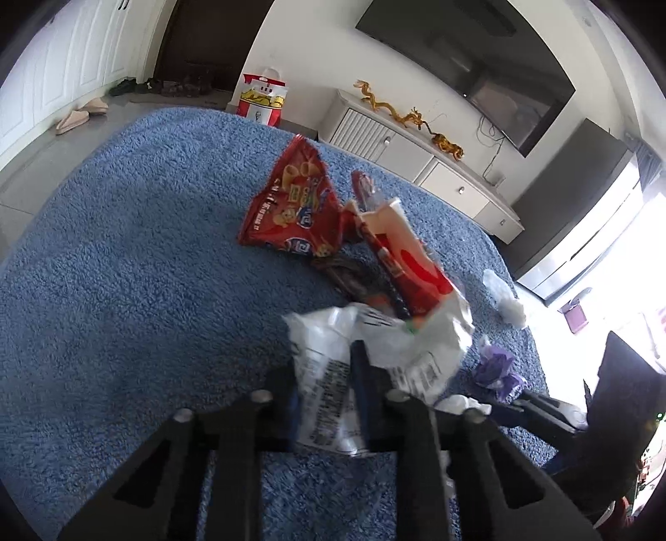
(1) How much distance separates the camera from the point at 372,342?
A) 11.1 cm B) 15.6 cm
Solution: A) 11.1 cm
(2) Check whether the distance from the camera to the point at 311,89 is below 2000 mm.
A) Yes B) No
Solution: A) Yes
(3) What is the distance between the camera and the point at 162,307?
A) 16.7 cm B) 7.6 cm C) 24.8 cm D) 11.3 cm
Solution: D) 11.3 cm
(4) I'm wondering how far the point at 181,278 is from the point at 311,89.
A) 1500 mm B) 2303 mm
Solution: A) 1500 mm
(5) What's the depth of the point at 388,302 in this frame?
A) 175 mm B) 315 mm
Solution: A) 175 mm
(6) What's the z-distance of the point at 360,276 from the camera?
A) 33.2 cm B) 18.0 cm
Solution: B) 18.0 cm
